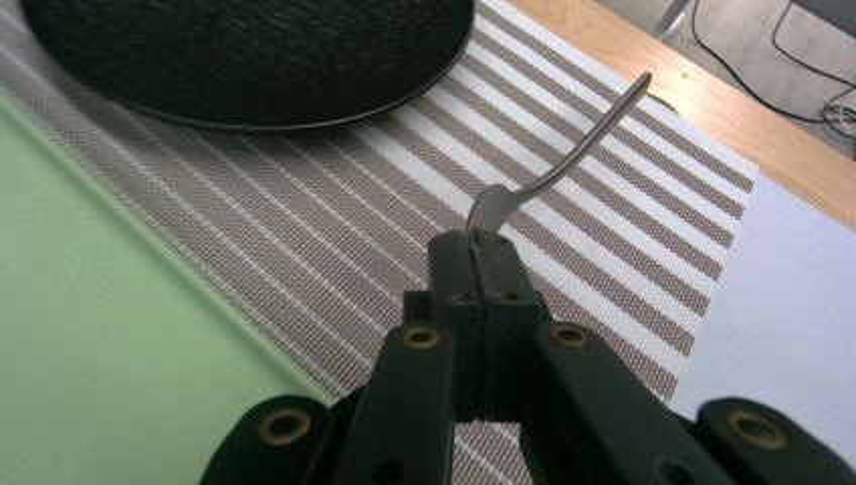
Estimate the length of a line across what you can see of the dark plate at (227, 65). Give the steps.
Real size: about 16.0 cm
Opposite edges: (63, 65), (451, 65)
Size in the image = 451 - 63 = 388 px
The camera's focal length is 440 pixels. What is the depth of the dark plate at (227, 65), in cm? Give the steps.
Depth = focal length * real size / size in the image = 440 * 16.0 / 388 = 18.1 cm
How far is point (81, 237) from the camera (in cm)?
15.4
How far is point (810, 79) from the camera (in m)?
1.364
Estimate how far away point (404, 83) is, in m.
0.201
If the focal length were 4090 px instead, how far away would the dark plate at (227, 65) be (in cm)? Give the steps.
Depth = focal length * real size / size in the image = 4090 * 16.0 / 388 = 168.7 cm
